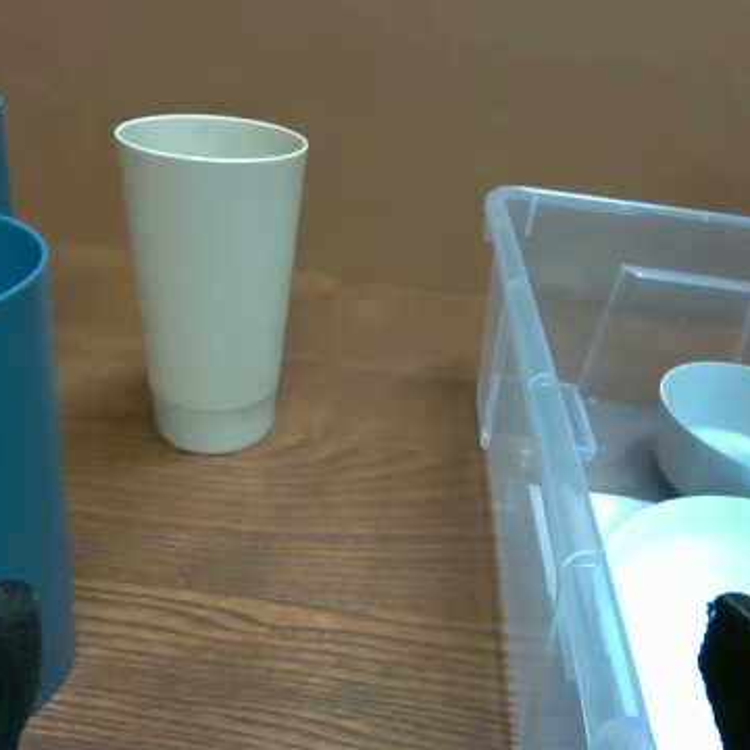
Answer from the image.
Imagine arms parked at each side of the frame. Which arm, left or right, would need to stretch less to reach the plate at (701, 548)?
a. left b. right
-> b.
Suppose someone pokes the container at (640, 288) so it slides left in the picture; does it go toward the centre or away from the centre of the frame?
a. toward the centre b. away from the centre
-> a.
